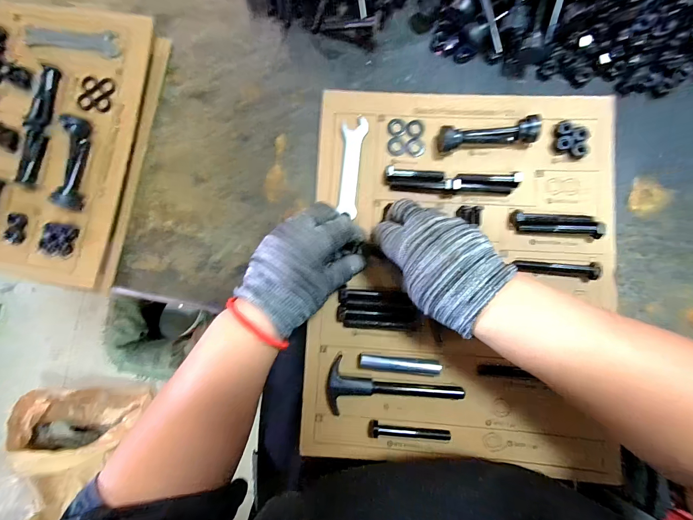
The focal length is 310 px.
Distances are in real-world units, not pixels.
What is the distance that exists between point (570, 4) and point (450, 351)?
36.3cm

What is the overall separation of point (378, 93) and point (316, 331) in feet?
0.860

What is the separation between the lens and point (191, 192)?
0.352m

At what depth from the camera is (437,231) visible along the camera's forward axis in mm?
241

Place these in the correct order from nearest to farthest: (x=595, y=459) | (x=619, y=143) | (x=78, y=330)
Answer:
(x=595, y=459)
(x=619, y=143)
(x=78, y=330)

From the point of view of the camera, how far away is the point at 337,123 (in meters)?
0.342

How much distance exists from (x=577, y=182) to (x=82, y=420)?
1.440 m

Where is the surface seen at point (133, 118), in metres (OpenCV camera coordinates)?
(-0.236, -0.156, 0.349)

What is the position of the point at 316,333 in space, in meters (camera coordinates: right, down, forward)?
(-0.031, 0.076, 0.324)

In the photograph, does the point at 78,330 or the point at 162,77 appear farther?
the point at 78,330

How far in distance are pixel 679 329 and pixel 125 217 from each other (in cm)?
58.2

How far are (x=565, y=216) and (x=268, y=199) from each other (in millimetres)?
309

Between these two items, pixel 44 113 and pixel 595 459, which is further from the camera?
pixel 44 113

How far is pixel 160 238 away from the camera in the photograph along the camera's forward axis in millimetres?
350

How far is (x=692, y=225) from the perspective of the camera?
314 millimetres

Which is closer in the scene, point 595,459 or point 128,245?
point 595,459

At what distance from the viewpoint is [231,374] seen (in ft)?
0.918

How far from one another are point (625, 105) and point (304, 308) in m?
0.390

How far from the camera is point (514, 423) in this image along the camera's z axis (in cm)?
30.9

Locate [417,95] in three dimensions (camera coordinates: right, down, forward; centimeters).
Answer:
(7.6, -17.5, 33.6)

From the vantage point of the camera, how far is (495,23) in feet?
1.045

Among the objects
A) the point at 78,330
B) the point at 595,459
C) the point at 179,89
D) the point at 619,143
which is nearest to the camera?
the point at 595,459

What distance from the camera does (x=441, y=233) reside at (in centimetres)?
24.0
